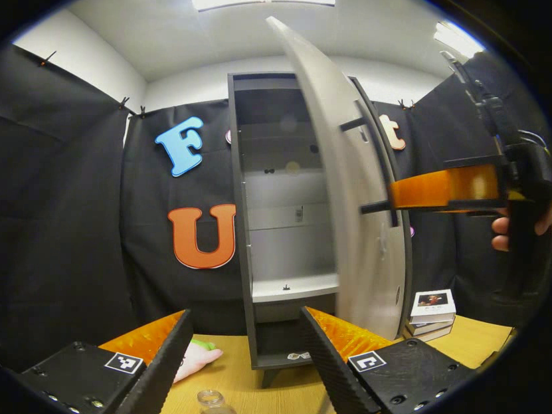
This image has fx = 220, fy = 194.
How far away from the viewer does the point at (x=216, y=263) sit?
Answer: Approximately 77.8 centimeters.
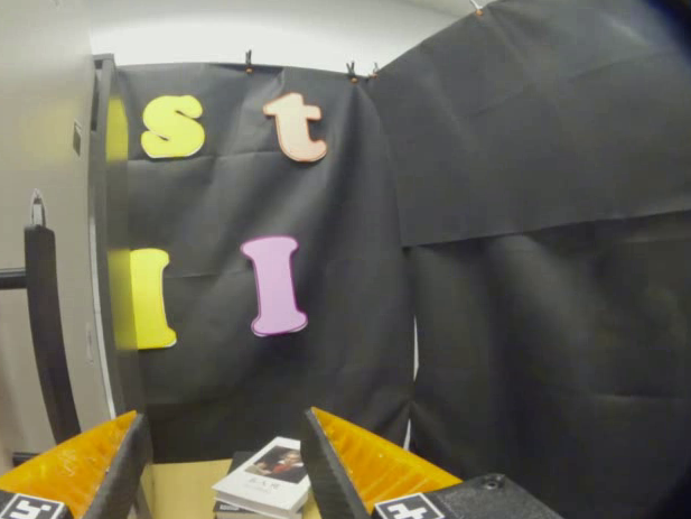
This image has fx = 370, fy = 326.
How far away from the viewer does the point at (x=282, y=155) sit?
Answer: Approximately 100.0 centimeters.
